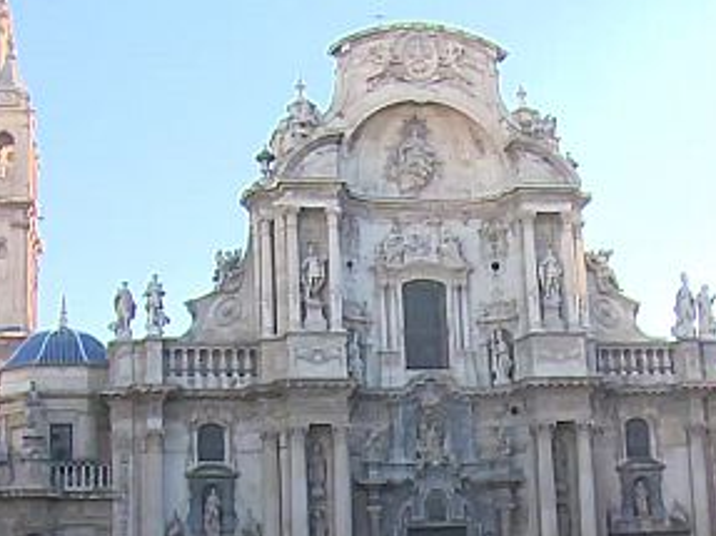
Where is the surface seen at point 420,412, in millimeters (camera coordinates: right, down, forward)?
(1979, 4626, 48237)

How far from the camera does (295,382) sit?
4614cm

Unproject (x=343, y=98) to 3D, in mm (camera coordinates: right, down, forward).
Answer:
(-514, -5700, 50483)

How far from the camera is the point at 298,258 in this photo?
47.8m

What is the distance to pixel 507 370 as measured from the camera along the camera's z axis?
48978 millimetres

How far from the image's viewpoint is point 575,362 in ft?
158

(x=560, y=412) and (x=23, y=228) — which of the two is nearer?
(x=560, y=412)

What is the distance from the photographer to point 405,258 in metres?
49.5

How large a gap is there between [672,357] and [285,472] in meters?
13.5

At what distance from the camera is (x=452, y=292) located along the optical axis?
4975cm

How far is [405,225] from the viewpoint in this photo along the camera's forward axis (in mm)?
49869

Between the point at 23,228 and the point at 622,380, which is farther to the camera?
the point at 23,228

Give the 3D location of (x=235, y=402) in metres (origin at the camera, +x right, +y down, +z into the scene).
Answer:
(-3.89, 4.28, 47.57)

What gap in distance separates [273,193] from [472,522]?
12.2 metres

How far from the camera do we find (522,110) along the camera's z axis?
51158mm

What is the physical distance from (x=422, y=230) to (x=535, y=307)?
4526 millimetres

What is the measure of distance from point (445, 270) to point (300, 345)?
19.5 feet

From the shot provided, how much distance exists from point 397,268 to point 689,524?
12.3 meters

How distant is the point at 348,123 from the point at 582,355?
10.7 m

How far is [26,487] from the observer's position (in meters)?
45.7

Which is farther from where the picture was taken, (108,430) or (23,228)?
(23,228)
